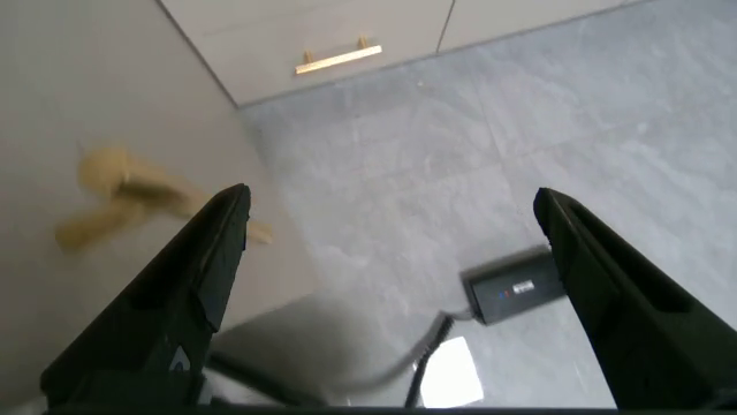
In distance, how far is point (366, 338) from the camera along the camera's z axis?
772mm

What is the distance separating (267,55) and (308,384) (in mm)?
632

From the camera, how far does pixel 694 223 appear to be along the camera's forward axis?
2.642ft

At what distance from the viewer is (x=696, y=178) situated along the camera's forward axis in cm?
82.3

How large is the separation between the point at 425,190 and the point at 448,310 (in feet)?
0.85

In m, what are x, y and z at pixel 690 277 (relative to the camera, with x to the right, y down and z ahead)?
(0.685, 0.152, 0.786)

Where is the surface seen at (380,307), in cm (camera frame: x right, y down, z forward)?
(3.1, 21.1, 78.2)

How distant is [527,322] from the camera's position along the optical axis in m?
0.77

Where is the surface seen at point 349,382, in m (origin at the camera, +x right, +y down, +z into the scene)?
(-0.032, 0.357, 0.758)

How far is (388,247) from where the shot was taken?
0.80m

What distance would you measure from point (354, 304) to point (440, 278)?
0.19 m

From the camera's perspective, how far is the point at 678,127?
0.85m

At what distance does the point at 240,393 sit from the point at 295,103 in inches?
24.60

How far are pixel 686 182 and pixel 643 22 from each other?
0.40m

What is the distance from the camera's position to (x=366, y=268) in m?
0.80

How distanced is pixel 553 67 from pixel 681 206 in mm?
416

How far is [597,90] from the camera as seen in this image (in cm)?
86.7

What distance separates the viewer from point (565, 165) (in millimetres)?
833
